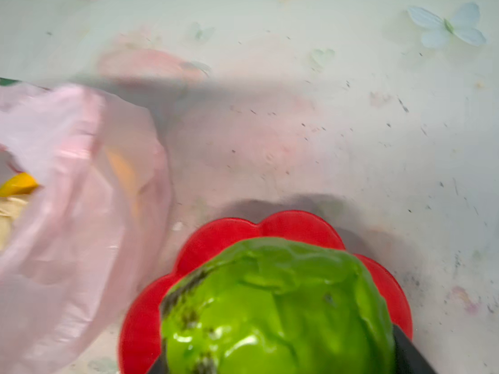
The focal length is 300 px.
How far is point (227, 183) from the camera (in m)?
0.369
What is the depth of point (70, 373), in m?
0.297
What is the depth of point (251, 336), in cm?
6.9
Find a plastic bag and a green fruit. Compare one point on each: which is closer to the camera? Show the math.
Plastic bag: pixel (0, 319), depth ≈ 15.8 cm
Green fruit: pixel (275, 327), depth ≈ 7.0 cm
Comparison: 7.0 < 15.8
Answer: green fruit
